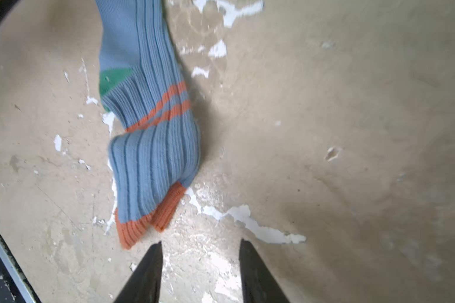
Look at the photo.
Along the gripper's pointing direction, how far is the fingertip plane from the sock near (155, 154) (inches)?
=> 2.1 inches
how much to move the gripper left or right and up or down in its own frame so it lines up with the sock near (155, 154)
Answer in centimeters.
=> 3.0 centimeters to the left and 2.1 centimeters up
